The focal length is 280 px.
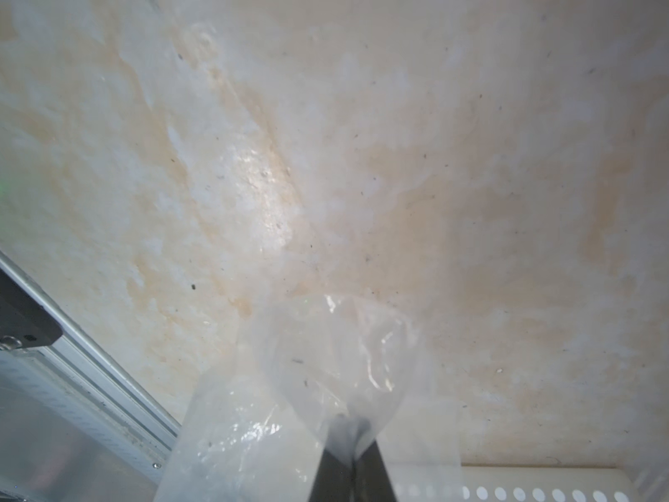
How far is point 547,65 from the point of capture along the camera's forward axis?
0.323 feet

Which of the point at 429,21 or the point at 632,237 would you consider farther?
the point at 632,237

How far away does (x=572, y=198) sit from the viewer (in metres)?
0.119

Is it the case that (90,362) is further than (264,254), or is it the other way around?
(90,362)

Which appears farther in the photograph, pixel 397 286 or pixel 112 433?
pixel 112 433

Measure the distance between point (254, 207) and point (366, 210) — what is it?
0.183ft

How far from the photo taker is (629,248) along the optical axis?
0.127 metres

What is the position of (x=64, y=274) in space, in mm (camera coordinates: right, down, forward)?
(-178, 15, 189)

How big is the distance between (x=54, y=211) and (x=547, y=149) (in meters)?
0.247

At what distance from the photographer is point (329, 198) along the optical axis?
0.135 meters

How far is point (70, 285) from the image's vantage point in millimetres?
194

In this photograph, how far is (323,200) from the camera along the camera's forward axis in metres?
0.136

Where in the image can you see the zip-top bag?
(321, 369)

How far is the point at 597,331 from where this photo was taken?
0.507ft

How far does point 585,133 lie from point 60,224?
0.263 metres

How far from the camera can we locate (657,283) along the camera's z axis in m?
0.134

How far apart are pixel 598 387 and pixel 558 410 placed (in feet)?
0.104

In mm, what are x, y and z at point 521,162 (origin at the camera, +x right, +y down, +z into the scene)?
(77, -34, 115)
